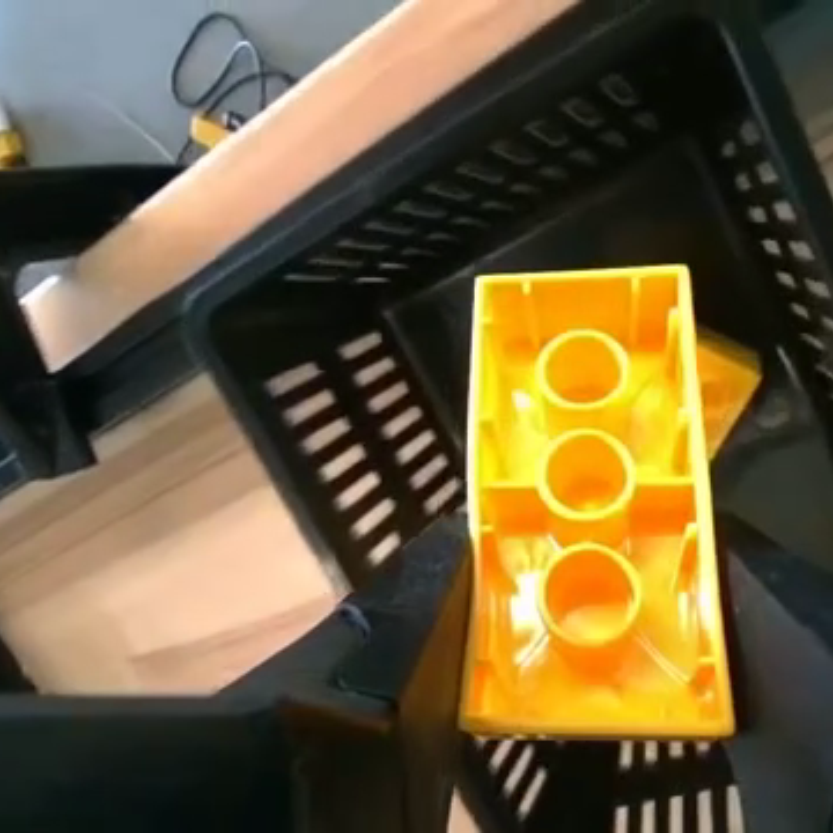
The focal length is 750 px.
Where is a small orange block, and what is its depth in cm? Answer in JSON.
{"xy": [595, 649], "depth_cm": 8.9}
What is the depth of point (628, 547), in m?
0.099
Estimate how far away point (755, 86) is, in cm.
10.8
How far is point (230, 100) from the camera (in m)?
1.102
